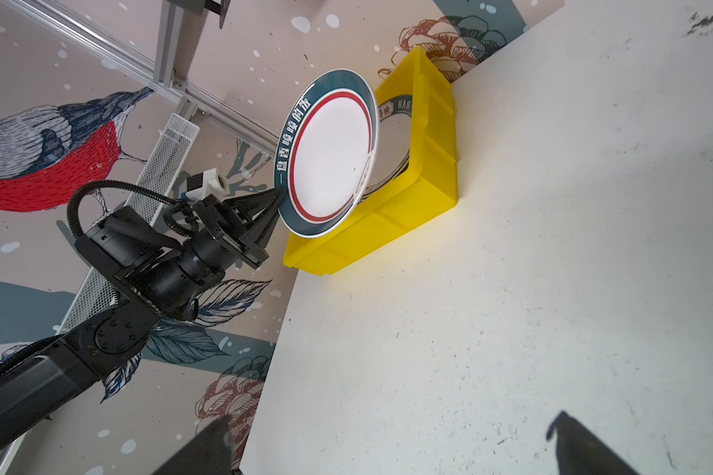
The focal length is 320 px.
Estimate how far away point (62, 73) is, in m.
0.64
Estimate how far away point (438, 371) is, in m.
0.37
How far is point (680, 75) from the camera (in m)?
0.28
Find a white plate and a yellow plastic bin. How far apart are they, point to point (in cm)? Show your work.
White plate: pixel (329, 158), depth ≈ 41.5 cm
Yellow plastic bin: pixel (429, 165), depth ≈ 40.5 cm
Difference in the image plane ≈ 12.7 cm
Depth difference = 41.5 - 40.5 = 1.0 cm
Distance = √(difference in the image plane² + depth difference²) = √(12.7² + 1.0²) = 12.7 cm
